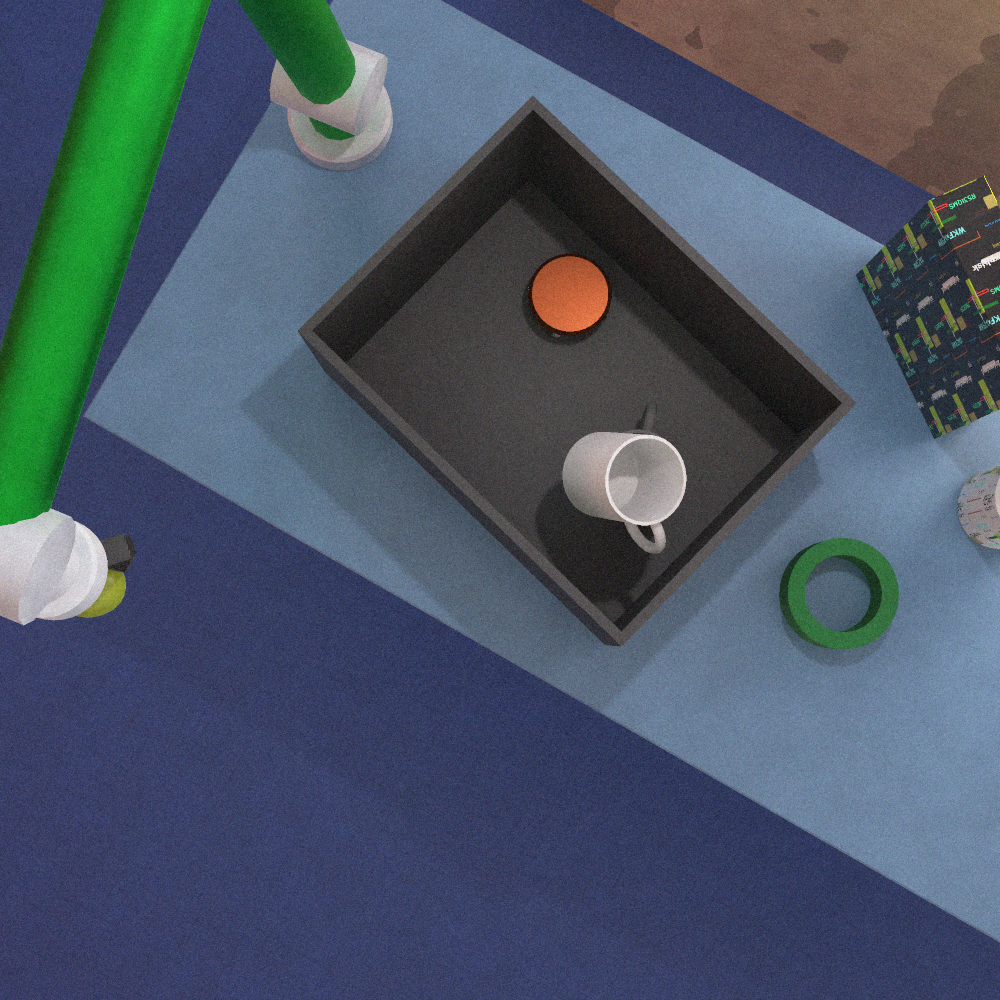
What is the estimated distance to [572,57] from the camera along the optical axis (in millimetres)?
2317

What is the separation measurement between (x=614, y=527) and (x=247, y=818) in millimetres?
897

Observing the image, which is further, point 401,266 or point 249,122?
point 249,122

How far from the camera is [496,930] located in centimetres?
220.7

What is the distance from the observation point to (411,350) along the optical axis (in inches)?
63.20

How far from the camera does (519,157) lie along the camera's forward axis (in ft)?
4.950

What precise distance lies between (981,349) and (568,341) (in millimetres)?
425

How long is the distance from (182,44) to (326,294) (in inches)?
24.90

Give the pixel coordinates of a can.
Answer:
[569, 297]

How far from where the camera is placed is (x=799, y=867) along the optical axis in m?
2.214

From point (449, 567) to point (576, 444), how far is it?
21.7cm

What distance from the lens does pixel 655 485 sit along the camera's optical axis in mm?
1449

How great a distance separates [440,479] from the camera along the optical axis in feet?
4.950

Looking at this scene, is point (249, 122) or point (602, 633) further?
point (249, 122)

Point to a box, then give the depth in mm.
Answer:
[944,305], 1409 mm

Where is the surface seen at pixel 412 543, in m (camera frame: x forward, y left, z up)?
(1.591, 0.089, -0.044)

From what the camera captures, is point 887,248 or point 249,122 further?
point 249,122

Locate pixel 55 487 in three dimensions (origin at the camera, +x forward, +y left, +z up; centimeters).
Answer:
(107.1, 30.5, 0.9)

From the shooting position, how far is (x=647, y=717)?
157.6cm
